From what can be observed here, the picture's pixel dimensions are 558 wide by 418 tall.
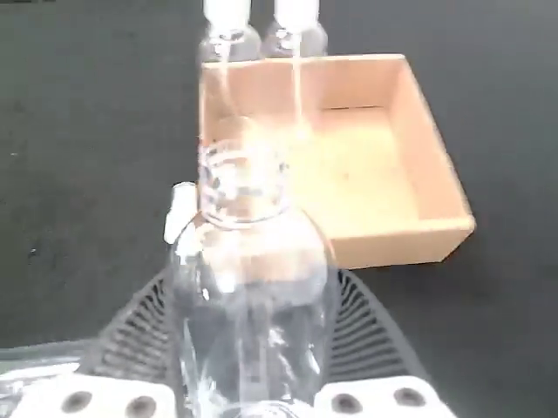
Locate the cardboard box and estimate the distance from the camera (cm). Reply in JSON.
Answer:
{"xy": [419, 175], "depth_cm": 28.0}

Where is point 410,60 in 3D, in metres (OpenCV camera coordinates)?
(0.121, -0.127, 0.350)

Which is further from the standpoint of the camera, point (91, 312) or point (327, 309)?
point (91, 312)

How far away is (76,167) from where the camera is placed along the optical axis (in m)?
0.299

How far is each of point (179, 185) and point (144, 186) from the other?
0.026m

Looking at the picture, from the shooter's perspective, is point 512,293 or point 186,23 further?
point 186,23

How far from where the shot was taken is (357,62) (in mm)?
300

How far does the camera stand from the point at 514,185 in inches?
11.41

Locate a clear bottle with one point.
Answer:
(248, 261)

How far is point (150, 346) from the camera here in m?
0.090

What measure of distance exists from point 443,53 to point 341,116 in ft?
0.389

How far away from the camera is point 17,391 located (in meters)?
0.224

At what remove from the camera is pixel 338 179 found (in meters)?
0.295

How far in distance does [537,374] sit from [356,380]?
210mm

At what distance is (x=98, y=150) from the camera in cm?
30.5

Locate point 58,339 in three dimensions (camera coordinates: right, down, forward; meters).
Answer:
(-0.131, 0.082, 0.242)

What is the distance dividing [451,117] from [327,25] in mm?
145

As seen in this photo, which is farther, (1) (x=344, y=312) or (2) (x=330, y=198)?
(2) (x=330, y=198)

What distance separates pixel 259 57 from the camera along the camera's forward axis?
27.5cm
